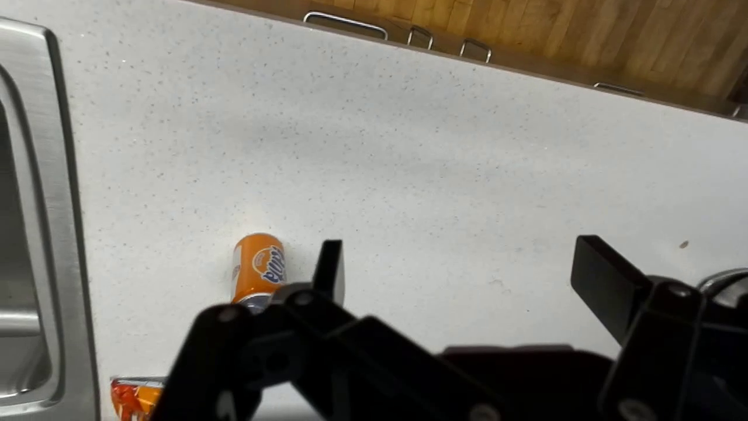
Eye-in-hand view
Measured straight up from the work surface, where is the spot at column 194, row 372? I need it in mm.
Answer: Relative to the work surface, the height of the spot at column 194, row 372 is 362 millimetres.
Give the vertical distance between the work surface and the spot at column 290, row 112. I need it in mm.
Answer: The spot at column 290, row 112 is 0 millimetres above the work surface.
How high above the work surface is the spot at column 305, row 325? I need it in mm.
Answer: Measured up from the work surface, the spot at column 305, row 325 is at 350 millimetres.
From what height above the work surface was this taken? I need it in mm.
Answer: The camera is 425 millimetres above the work surface.
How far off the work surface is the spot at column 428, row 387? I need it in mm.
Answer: Measured up from the work surface, the spot at column 428, row 387 is at 381 millimetres.
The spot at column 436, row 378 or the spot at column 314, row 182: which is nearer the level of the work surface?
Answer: Of the spot at column 436, row 378 and the spot at column 314, row 182, the spot at column 314, row 182 is lower.
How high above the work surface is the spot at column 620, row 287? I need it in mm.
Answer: Measured up from the work surface, the spot at column 620, row 287 is at 349 millimetres.
